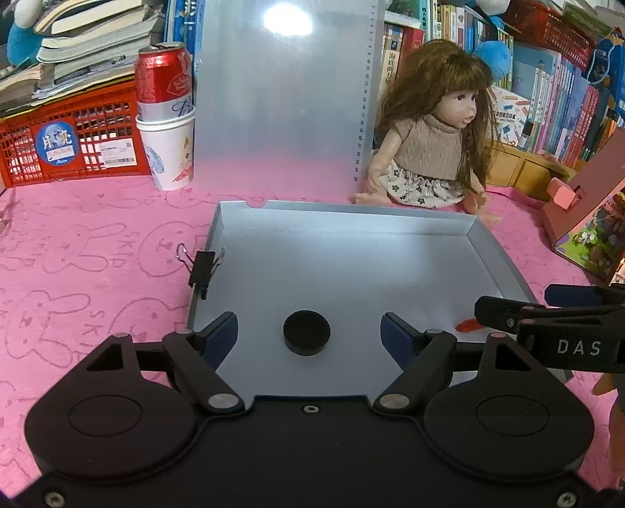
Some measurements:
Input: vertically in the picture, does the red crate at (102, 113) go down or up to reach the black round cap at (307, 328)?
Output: Down.
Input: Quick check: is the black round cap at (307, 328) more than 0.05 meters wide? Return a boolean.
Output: False
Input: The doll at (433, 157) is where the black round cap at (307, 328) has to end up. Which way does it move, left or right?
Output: Right.
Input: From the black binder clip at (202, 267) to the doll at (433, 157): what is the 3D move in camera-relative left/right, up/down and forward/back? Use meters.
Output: 0.243 meters to the right, then 0.134 meters up, then 0.146 meters forward.
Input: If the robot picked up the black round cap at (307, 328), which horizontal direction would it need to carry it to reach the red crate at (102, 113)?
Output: Left.
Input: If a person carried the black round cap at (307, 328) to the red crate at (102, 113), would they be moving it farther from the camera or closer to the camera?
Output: Farther.
